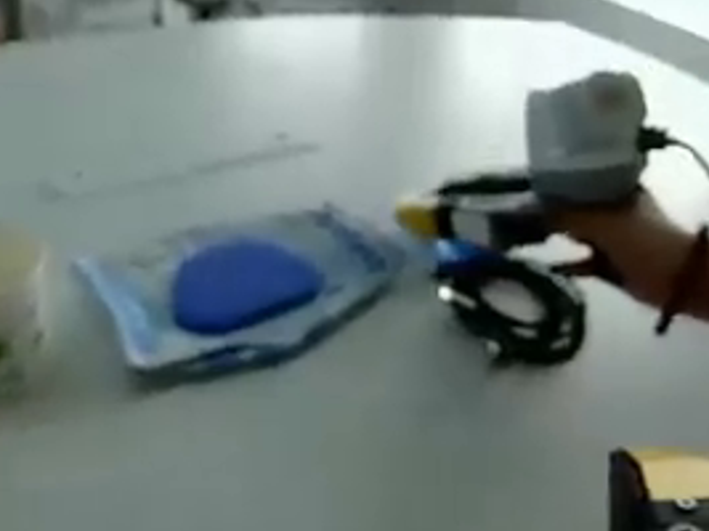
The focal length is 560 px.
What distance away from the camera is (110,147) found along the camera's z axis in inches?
20.66

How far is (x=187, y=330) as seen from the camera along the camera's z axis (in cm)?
33.0

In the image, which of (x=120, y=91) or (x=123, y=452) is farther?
(x=120, y=91)

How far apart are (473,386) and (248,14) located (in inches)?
97.67

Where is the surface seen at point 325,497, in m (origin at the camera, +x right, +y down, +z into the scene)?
(-0.012, 0.114, 0.261)

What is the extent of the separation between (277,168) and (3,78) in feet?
1.548

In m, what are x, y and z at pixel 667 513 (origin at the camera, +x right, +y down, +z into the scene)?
(0.054, 0.043, 0.079)

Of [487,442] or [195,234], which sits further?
[195,234]

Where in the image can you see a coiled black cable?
(513,314)

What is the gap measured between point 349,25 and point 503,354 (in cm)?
102.1

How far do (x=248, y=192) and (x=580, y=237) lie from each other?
0.291 metres

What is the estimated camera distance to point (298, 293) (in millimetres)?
371

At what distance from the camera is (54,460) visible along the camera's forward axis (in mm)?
242

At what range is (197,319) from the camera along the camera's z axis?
0.331 meters

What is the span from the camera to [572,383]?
354 millimetres

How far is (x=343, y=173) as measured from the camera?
1.809 ft

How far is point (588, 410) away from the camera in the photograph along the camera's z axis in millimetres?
335

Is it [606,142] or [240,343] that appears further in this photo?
[240,343]
